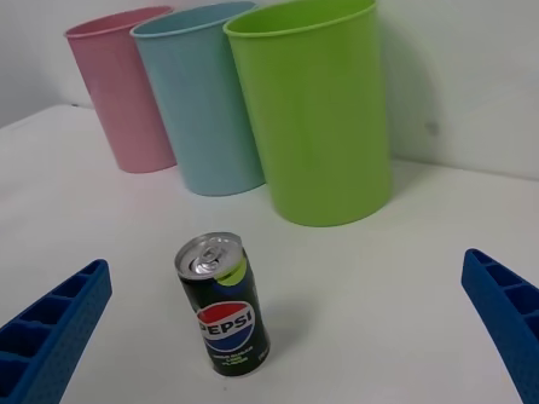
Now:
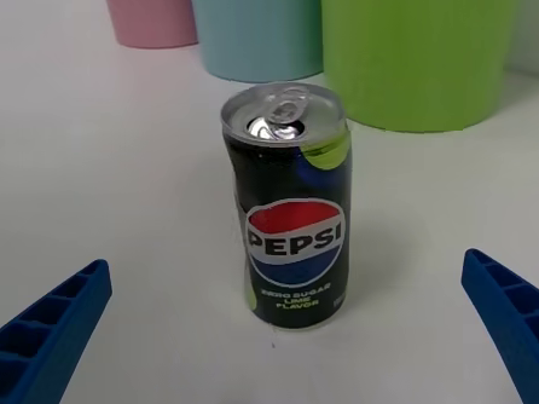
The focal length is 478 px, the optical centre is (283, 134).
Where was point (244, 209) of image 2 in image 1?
[195, 311]
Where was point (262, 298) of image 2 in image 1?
[214, 360]
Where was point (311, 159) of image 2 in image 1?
[222, 281]
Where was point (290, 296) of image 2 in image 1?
[229, 357]
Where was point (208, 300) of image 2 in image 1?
[187, 365]
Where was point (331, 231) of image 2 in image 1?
[244, 317]
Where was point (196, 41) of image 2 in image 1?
[175, 163]
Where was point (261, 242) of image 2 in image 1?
[205, 328]
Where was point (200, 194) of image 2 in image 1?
[181, 292]
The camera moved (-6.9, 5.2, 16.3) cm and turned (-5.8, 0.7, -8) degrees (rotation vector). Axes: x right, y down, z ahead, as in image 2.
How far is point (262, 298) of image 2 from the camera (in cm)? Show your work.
Match in image 1: (214, 360)
Lens distortion: small
With the camera's turn undone = (214, 360) rotated by (5.8, -0.7, 8) degrees = (185, 292)
Disparity in x = 185 − 262 = -77 px
Pixels from centre = 185 − 283 = -98 px
Depth = (focal length × move right − pixels from centre × move ahead) / disparity = (478 × (-6.9) − (-98) × 16.3) / (-77) = (-3298.2 − (-1597.4)) / (-77) = -1700.8 / (-77) = 22.1 cm
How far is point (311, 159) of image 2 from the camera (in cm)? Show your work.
Match in image 1: (222, 281)
Lens distortion: small
With the camera's turn undone = (222, 281) rotated by (5.8, -0.7, 8) degrees = (202, 220)
Disparity in x = 202 − 311 = -109 px
Pixels from centre = 202 − 283 = -81 px
Depth = (focal length × move right − pixels from centre × move ahead) / disparity = (478 × (-6.9) − (-81) × 16.3) / (-109) = (-3298.2 − (-1320.3)) / (-109) = -1977.9 / (-109) = 18.1 cm
